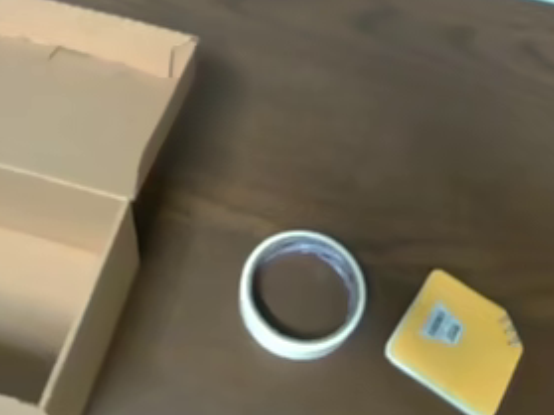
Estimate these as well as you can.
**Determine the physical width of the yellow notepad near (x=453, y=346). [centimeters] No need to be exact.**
Something like 8 centimeters.

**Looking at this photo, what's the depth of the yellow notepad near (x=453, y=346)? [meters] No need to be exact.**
Roughly 0.45 meters from the viewpoint.

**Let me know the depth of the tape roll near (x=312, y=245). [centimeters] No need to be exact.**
Around 49 centimeters.

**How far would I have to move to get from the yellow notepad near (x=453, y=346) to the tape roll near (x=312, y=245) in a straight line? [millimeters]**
Around 122 millimeters, point to point.

